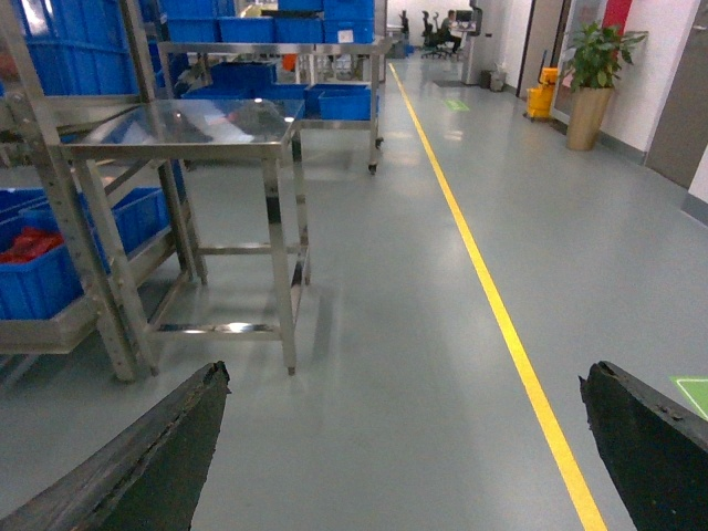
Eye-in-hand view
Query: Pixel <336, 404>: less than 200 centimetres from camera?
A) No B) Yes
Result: B
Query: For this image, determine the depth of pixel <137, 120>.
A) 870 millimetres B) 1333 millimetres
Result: B
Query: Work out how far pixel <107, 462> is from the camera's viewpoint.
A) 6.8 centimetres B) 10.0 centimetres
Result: A
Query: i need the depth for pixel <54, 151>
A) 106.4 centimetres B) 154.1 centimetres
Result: A
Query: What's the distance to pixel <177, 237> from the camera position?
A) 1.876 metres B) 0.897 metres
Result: A
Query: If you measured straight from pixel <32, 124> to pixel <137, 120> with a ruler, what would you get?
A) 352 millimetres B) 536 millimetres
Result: A
